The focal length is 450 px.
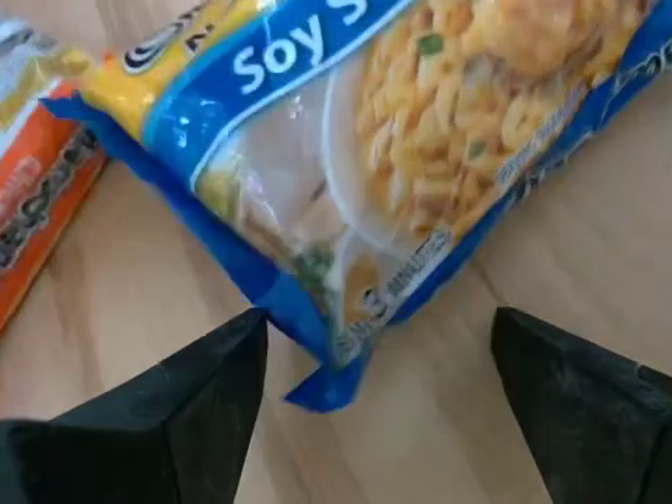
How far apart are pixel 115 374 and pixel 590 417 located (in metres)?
0.12

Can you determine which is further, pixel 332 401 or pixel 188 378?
pixel 332 401

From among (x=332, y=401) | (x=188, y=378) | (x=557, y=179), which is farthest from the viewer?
(x=557, y=179)

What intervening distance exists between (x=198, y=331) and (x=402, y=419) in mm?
61

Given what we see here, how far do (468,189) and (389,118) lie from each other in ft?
0.06

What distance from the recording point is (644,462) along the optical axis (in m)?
0.06

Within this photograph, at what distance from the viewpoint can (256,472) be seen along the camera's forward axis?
0.372 ft

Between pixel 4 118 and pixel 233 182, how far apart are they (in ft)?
0.28

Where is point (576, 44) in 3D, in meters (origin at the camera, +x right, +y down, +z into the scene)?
(0.045, -0.039, 0.083)

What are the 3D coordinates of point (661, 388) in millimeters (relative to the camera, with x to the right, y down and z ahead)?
(48, 20, 66)

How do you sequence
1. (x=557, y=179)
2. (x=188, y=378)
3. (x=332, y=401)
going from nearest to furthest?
(x=188, y=378) → (x=332, y=401) → (x=557, y=179)

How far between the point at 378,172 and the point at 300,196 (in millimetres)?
15

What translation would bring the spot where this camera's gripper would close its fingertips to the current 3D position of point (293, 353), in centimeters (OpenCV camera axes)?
(-2.3, 0.6, 1.0)

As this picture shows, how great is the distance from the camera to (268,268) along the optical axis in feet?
0.32

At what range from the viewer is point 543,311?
0.11 metres

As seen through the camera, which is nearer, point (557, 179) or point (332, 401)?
point (332, 401)

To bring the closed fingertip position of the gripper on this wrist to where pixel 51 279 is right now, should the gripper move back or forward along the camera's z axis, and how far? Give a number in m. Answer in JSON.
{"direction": "forward", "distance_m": 0.037}

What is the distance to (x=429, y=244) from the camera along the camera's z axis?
8.5cm

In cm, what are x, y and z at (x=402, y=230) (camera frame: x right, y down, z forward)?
(1.2, -0.4, 8.3)

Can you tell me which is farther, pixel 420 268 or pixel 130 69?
pixel 130 69

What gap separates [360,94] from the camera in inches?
3.27

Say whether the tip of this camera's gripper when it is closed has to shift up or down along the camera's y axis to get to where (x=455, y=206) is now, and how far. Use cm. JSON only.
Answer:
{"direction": "up", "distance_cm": 2.9}

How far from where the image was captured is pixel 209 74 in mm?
95

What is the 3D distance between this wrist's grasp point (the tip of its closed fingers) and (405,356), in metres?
0.008

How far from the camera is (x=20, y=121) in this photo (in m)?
0.13

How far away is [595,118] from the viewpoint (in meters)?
0.10

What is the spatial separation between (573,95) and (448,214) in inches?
1.34
